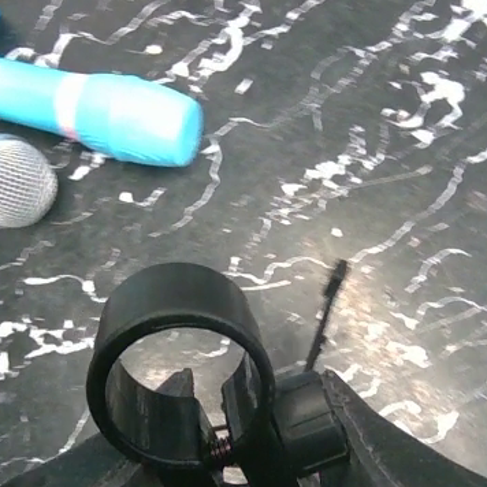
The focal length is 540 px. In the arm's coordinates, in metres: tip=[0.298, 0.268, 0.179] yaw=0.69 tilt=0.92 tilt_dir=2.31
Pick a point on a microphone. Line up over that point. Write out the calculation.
Microphone: at (129, 118)
Where the gripper would land: (253, 383)
Gap right in the image: about -0.075 m
Gap up in the image: about 0.127 m
Image right, in the arm's axes = (cos(yaw), sin(yaw)) = (cos(0.69), sin(0.69)) = (0.771, 0.637)
Image up, in the arm's axes = (-sin(yaw), cos(yaw)) = (-0.637, 0.771)
Move = gap right * image right + gap up * image up = -0.075 * (0.771, 0.637) + 0.127 * (-0.637, 0.771) = (-0.139, 0.050) m
Goal = tip + move = (0.298, 0.268) + (-0.139, 0.050) = (0.159, 0.318) m
Distance to move = sqrt((-0.139)^2 + 0.050^2) = 0.148 m
Lined up before moving (within 0.02 m)? 0.148 >= 0.02, so no
